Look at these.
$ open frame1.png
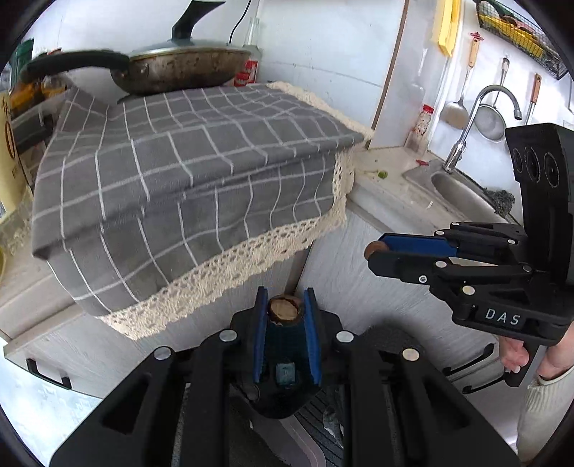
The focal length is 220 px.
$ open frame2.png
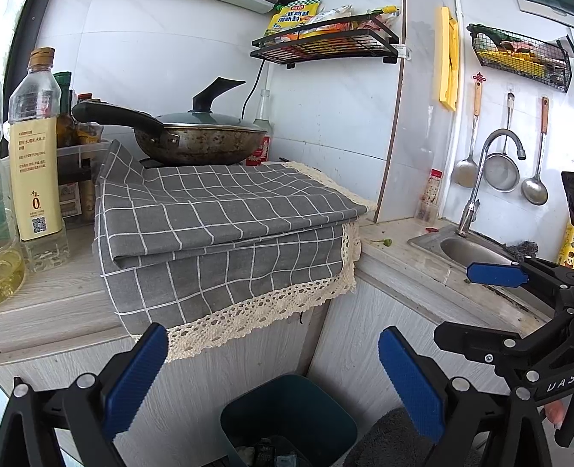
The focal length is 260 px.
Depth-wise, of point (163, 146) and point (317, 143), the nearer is point (163, 146).
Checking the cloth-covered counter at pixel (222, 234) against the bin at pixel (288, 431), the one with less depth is the cloth-covered counter.
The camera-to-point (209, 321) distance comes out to 0.250 metres.
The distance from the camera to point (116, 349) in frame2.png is 0.238 metres.
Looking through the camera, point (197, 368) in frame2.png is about 0.337 metres away.
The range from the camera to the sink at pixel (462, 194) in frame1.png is 0.475 metres.
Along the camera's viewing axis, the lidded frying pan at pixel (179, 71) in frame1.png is 0.240 metres out.
